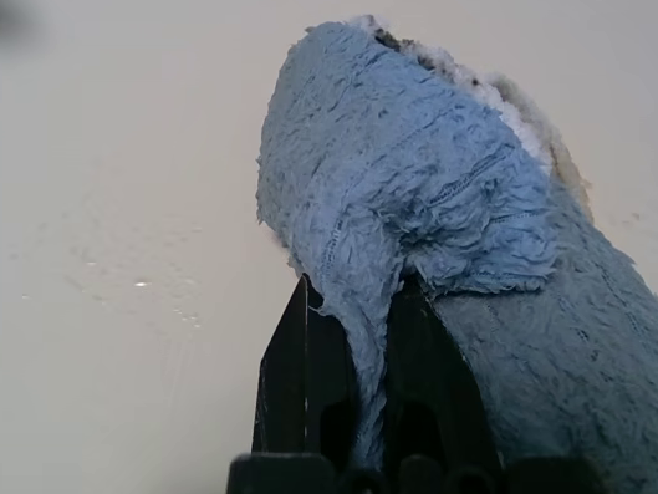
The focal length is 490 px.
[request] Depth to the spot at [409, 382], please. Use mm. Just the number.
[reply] 81
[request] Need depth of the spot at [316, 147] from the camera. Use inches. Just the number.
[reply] 4.3
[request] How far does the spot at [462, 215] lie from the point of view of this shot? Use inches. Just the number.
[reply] 3.8
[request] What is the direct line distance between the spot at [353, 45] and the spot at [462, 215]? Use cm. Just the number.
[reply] 4.9
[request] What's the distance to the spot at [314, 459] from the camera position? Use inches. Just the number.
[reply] 2.5
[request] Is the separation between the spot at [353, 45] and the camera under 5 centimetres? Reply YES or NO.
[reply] NO
